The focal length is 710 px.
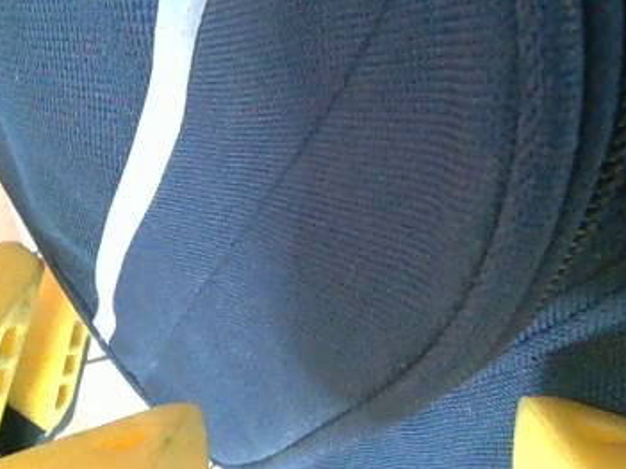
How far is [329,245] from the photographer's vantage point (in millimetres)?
106

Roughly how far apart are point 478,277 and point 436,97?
0.023 metres

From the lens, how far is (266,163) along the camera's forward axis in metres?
0.106

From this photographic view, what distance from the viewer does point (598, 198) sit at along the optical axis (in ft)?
0.253

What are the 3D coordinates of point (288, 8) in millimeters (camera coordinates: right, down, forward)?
(-3, -30, 91)

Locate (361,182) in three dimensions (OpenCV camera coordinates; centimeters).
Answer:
(0.7, -0.7, 9.6)

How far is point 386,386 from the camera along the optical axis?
111 millimetres

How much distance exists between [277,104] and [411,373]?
0.044 metres

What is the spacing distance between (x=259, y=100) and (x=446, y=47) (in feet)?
0.115

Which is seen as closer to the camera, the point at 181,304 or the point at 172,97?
the point at 172,97

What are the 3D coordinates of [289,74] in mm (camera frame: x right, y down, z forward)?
(-3, -22, 96)

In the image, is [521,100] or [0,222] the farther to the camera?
[0,222]

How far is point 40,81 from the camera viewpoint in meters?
0.139

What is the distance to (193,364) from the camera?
0.493ft

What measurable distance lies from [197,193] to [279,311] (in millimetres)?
24

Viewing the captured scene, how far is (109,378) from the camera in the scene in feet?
1.783

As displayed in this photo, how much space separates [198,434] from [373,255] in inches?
1.30

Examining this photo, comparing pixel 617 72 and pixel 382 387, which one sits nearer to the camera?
pixel 617 72

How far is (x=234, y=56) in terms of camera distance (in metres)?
0.102

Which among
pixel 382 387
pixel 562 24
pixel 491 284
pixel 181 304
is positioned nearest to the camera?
pixel 562 24

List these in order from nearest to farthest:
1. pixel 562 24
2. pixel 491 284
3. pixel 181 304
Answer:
pixel 562 24 → pixel 491 284 → pixel 181 304

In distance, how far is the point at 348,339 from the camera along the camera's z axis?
113mm

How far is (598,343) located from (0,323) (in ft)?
0.575
